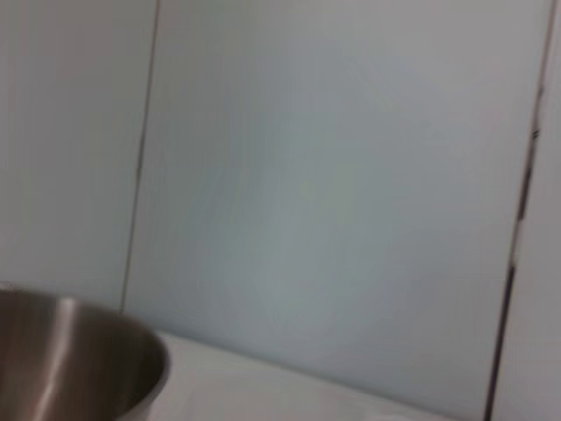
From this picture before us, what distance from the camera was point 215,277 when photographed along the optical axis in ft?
1.881

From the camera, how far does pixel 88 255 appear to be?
64.5 centimetres

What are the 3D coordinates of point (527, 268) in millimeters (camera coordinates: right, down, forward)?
(194, 46, 433)

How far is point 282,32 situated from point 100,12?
0.795 ft

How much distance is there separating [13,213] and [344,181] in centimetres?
44.8

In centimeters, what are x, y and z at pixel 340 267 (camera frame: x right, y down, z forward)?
(5.2, 5.4, 50.9)

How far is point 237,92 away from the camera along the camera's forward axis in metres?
0.553

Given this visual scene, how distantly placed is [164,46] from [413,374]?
1.401ft

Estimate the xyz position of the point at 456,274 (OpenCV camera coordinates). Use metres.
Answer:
(0.146, 0.054, 0.459)

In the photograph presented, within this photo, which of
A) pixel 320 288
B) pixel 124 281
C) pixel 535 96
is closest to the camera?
pixel 535 96

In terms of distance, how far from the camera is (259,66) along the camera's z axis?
1.775ft

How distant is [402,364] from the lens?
484 millimetres

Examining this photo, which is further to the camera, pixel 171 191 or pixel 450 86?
pixel 171 191

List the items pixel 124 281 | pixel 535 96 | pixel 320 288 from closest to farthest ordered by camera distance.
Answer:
pixel 535 96
pixel 320 288
pixel 124 281

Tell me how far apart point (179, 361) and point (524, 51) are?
399 millimetres

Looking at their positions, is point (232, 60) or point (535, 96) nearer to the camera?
point (535, 96)

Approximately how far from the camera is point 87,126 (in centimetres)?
64.0

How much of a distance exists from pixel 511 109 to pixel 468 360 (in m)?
0.213

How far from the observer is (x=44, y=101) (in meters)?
0.665

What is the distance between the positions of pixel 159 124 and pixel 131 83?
6.2cm

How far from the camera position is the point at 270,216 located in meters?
0.542

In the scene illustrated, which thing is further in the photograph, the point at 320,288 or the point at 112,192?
the point at 112,192

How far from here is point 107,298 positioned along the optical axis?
0.635 meters
